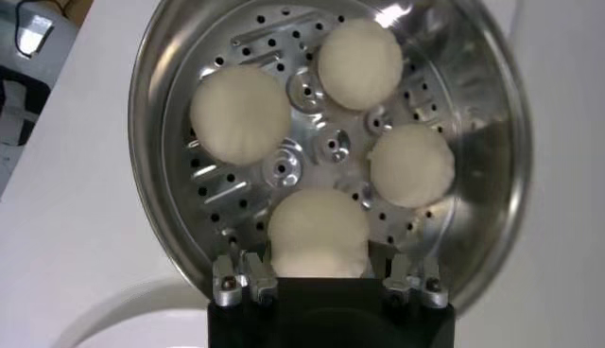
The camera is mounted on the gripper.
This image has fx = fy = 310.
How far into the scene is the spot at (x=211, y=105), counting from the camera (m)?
0.226 meters.

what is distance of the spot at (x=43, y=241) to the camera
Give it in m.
0.343 meters.

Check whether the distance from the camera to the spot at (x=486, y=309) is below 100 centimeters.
Yep.

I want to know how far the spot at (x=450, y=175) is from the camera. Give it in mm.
270 millimeters.

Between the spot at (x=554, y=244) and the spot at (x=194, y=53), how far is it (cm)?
57.1 centimeters.

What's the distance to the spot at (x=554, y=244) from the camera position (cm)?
48.6 centimeters.

